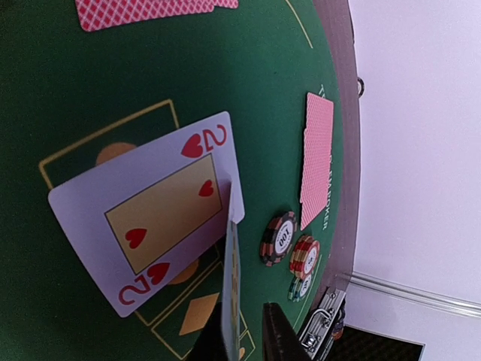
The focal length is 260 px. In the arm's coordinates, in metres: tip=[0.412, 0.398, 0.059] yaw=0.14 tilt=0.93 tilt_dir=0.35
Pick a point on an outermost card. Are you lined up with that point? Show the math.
Outermost card: pixel (139, 216)
Spot straight below the gripper: (182, 279)
Gap right in the image ≈ -0.018 m
Gap up in the image ≈ 0.040 m
Image right, in the arm's axes = (cos(yaw), sin(yaw)) = (cos(0.14), sin(0.14)) = (0.990, 0.140)
Image up, in the arm's axes = (-sin(yaw), cos(yaw)) = (-0.140, 0.990)
Move = gap right * image right + gap up * image up = -0.018 * (0.990, 0.140) + 0.040 * (-0.140, 0.990) = (-0.023, 0.037) m
Goal = tip + move = (0.412, 0.398) + (-0.023, 0.037) = (0.389, 0.435) m
Distance to move = sqrt((-0.023)^2 + 0.037^2) = 0.044 m
Lined up (within 0.02 m)? 0.044 >= 0.02, so no
